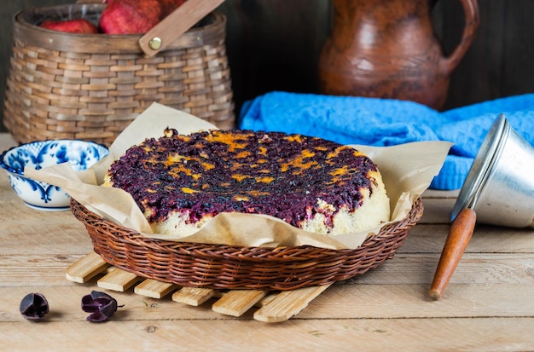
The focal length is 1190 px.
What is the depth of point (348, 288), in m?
0.985
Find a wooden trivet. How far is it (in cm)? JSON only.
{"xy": [196, 296], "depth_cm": 93.8}
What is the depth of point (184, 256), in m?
0.928
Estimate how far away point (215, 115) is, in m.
1.317
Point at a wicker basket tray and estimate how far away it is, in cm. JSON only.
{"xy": [240, 256], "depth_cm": 90.7}
